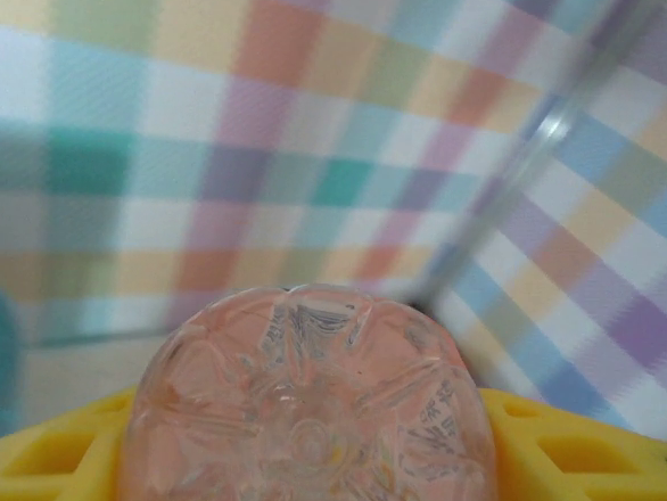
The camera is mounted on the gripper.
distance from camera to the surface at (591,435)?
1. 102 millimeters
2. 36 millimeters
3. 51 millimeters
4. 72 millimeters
4. 72 millimeters
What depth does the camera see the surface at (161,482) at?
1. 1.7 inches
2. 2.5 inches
2. 2.5 inches
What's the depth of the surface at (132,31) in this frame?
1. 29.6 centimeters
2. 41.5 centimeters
2. 41.5 centimeters
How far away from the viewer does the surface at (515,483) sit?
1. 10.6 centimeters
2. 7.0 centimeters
2. 7.0 centimeters
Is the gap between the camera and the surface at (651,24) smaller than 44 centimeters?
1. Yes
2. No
2. No
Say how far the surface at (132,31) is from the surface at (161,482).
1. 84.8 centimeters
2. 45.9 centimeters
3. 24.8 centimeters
2. 45.9 centimeters
